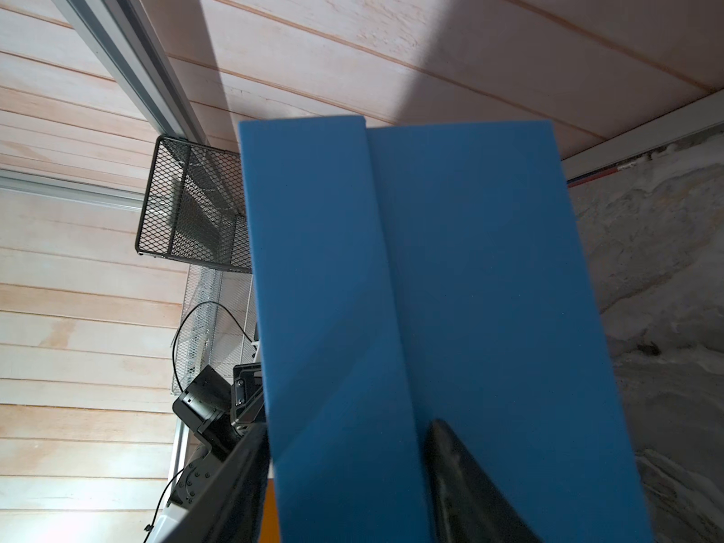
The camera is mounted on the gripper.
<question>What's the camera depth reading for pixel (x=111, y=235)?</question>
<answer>626 millimeters.</answer>
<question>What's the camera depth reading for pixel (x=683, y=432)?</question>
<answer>192 millimeters.</answer>
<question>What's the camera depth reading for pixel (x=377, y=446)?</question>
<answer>84 millimeters.</answer>
